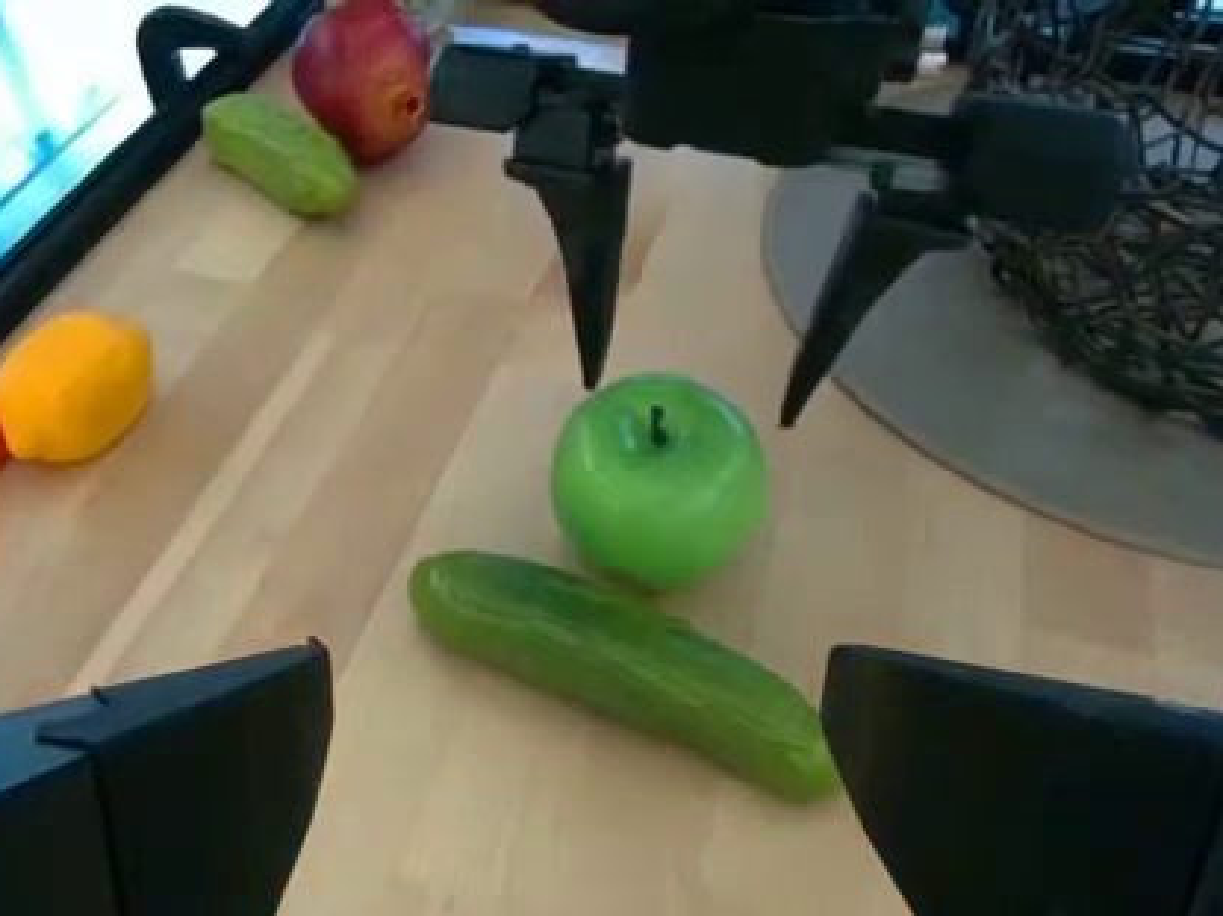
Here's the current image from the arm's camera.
If the green apple seen at (658, 475) were stacked directly on top of the red apple seen at (363, 54), which way would the green apple seen at (658, 475) have to shift sideways in the image: right or left? Left
Quick one: tapping the cucumber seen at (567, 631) to move it farther from the red apple seen at (363, 54). right or left side, as seen in the image? Left
Dragging both straight at the camera, does the red apple seen at (363, 54) reach it before the cucumber? No
If someone wrongly assumed the red apple seen at (363, 54) and the cucumber were equally far from the camera, would they underestimate or overestimate how big the red apple seen at (363, 54) is compared with the cucumber? Underestimate
